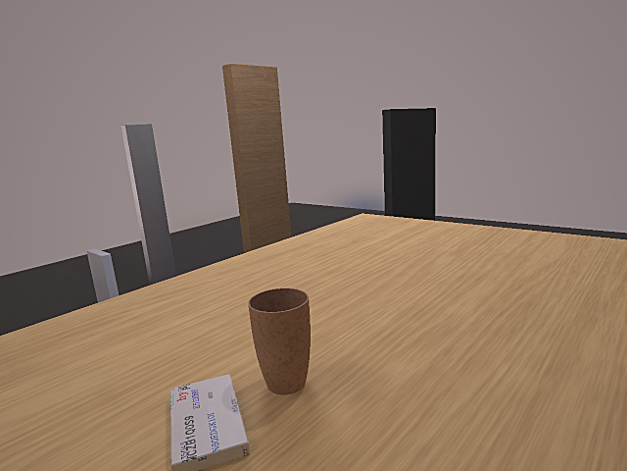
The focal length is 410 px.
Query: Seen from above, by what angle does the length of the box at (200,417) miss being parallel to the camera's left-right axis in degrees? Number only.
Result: 71
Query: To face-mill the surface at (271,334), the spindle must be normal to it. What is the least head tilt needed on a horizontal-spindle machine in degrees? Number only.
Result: 1
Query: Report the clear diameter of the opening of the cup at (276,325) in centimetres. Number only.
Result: 5
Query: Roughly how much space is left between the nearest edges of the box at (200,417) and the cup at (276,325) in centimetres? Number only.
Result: 3
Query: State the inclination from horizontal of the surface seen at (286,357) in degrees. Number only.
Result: 85
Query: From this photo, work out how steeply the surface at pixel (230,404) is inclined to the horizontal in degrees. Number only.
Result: 0
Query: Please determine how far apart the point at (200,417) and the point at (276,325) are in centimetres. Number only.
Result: 10
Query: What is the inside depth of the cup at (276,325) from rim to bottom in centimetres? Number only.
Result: 9
